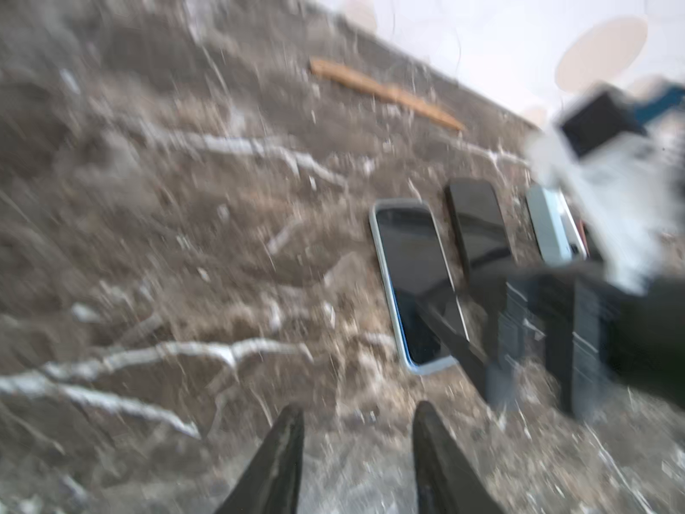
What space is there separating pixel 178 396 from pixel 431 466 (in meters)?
0.179

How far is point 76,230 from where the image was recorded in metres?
0.198

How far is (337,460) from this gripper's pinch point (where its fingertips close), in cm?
14.9

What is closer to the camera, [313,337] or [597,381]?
[597,381]

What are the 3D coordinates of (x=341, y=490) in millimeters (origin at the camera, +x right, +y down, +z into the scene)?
(-1, 157, 208)

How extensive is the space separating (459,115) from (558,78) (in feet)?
0.614

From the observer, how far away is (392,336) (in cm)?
25.8

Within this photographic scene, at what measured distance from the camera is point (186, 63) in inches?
10.32

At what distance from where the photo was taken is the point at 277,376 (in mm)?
215

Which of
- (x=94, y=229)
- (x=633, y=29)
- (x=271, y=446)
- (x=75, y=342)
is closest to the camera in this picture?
(x=271, y=446)

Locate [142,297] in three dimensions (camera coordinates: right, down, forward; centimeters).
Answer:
(-13.4, 2.6, 20.0)

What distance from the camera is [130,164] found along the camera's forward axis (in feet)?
0.727

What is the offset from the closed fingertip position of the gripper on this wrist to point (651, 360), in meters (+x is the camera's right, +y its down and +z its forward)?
(0.125, -0.010, 0.019)

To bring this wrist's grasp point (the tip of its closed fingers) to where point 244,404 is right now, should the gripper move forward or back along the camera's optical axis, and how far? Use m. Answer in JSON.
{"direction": "forward", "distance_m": 0.109}

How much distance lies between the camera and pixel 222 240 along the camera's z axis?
0.229m

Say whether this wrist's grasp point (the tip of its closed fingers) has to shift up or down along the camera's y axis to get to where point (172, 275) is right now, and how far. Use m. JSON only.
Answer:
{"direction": "up", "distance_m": 0.039}

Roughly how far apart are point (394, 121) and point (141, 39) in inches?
9.82

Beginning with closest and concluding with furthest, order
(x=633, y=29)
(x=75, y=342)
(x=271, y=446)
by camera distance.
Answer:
(x=271, y=446) → (x=75, y=342) → (x=633, y=29)

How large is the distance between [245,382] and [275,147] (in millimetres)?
188

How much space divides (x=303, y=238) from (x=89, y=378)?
6.34 inches

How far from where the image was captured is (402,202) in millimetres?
307

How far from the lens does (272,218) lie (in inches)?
9.83

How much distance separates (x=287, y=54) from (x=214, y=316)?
261 millimetres

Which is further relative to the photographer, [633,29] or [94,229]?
[633,29]

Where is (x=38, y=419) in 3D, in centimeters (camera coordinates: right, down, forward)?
(-16.7, 8.4, 16.7)

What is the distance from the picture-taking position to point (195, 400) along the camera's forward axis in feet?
0.636

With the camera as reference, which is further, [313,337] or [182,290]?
[313,337]
